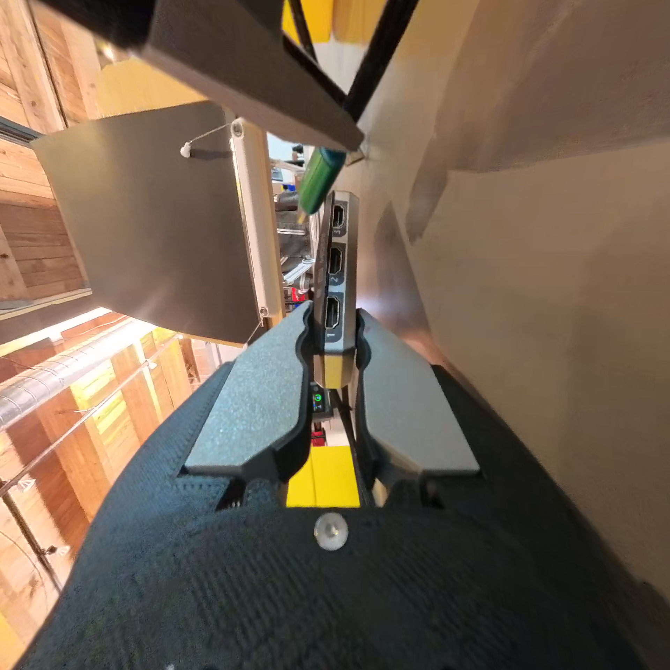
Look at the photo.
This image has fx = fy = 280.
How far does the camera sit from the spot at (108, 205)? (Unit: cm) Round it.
42
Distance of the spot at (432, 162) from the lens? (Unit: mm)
99
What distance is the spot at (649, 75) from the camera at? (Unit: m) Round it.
0.04
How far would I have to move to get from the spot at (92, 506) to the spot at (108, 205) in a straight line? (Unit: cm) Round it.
430
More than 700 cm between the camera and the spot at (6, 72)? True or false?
False.
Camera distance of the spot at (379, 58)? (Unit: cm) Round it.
8
